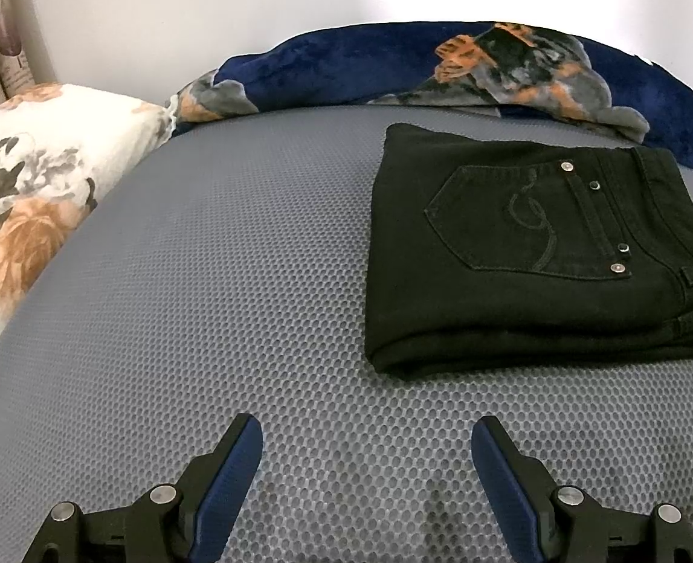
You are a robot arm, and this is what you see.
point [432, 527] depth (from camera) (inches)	5
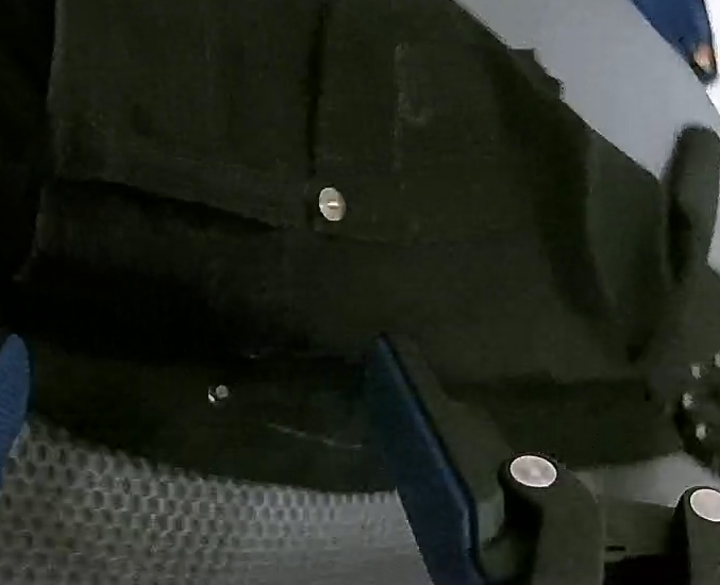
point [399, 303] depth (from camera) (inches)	9
